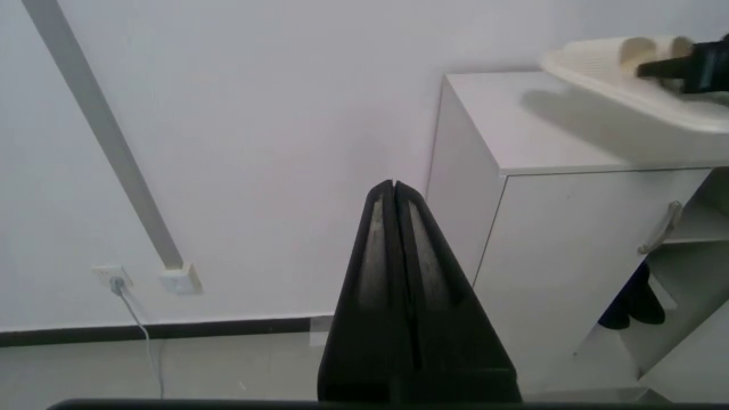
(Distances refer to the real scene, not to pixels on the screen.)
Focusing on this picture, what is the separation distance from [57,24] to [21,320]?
2.784 ft

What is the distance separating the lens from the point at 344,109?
643mm

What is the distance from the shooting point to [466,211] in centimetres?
52.6

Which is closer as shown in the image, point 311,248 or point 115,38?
point 115,38

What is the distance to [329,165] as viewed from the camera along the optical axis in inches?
28.11

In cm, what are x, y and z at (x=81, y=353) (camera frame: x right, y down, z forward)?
(-77.7, 39.7, 102.7)

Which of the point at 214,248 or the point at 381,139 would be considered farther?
the point at 214,248

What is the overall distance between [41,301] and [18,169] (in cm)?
43.1

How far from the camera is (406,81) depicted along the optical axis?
2.027 feet

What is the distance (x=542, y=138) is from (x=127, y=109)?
24.76 inches

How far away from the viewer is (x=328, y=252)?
875mm

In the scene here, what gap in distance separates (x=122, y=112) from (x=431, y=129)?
0.523 m

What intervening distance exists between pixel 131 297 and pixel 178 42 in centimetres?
67.8

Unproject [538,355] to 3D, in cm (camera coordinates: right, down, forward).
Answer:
(35.1, 29.2, 74.6)

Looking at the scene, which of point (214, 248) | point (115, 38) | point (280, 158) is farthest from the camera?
point (214, 248)

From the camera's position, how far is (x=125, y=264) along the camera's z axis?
2.800 feet

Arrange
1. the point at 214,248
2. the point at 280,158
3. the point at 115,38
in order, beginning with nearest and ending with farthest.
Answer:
the point at 115,38 < the point at 280,158 < the point at 214,248

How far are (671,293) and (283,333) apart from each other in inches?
36.69

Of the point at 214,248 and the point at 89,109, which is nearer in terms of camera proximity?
the point at 89,109

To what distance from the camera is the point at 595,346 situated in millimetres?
924

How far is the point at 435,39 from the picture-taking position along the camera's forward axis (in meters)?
0.579

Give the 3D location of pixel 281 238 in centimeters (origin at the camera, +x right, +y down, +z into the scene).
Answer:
(-18.0, 6.4, 83.4)

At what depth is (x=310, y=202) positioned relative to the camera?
771mm
